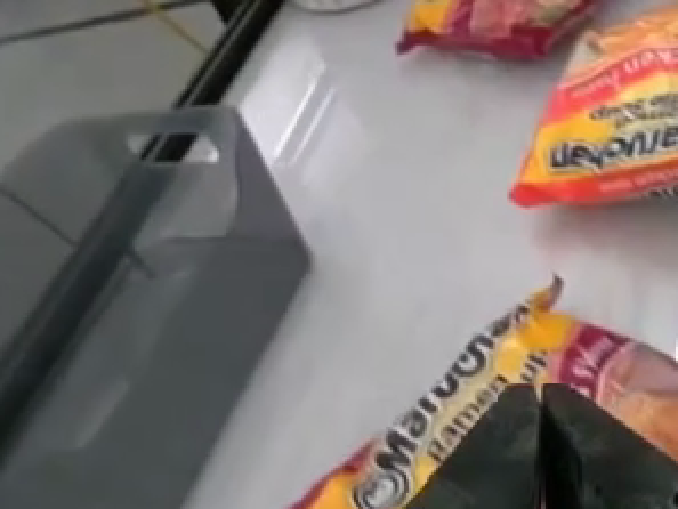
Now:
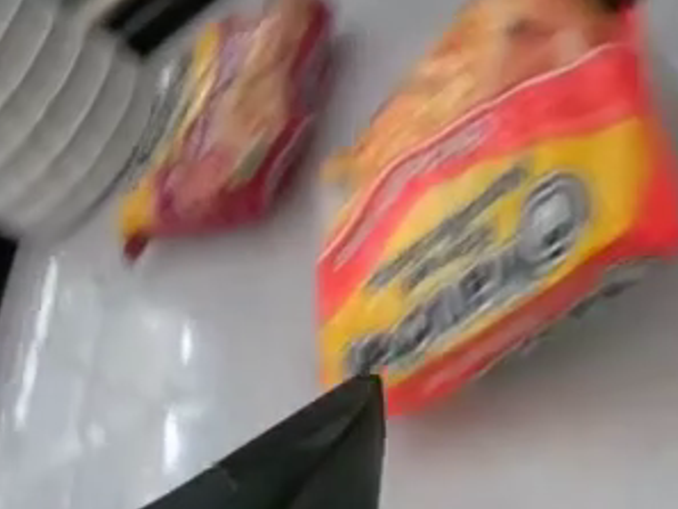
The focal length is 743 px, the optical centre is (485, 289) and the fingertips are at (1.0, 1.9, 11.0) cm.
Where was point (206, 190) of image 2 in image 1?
[506, 21]
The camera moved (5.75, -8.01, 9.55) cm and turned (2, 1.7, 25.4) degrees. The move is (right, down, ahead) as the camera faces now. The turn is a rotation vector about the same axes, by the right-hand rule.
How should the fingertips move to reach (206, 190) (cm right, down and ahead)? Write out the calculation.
Match in image 1: (506, 21)
Lens distortion: small
With the camera's turn undone = (506, 21) rotated by (-2, -1.7, -25.4) degrees = (374, 70)
Disparity in x = 374 − 206 = 168 px
Pixels from centre = 374 − 485 = -111 px
Depth = (focal length × move right − pixels from centre × move ahead) ÷ disparity = (743 × 5.75 − (-111) × 9.55) ÷ 168 = (4272.25 − (-1060.05)) ÷ 168 = 5332.3 ÷ 168 = 31.7 cm
Right of the camera = (x − centre x) × depth ÷ focal length = (206 − 485) × 31.7 ÷ 743 = -11.9 cm
Down from the camera = (y − centre y) × depth ÷ focal length = (190 − 289) × 31.7 ÷ 743 = -4.2 cm
From the fingertips = (right, down, depth) − fingertips = (-11.9, -4.2, 31.7) − (1.0, 1.9, 11.0) = (-12.9, -6.1, 20.7) cm
If I closed now, would that point be between the fingertips? no
